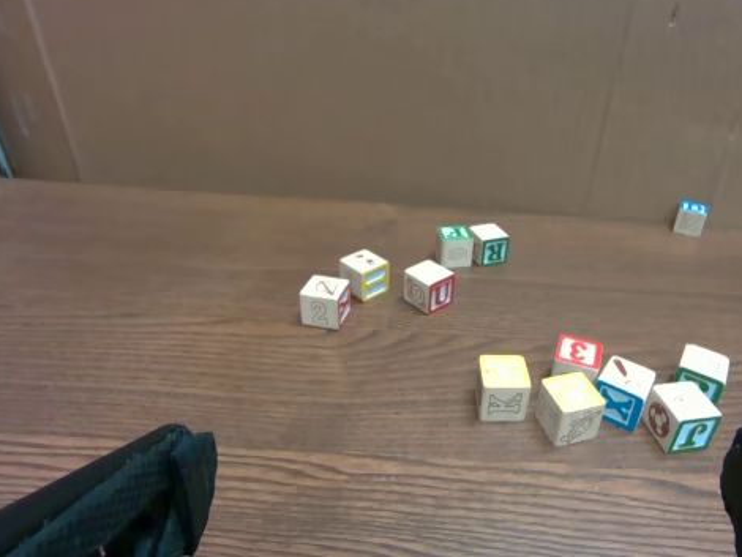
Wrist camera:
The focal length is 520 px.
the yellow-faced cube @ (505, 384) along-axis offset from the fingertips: 18.2cm.
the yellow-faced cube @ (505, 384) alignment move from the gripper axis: Right 3.5cm, down 12.7cm.
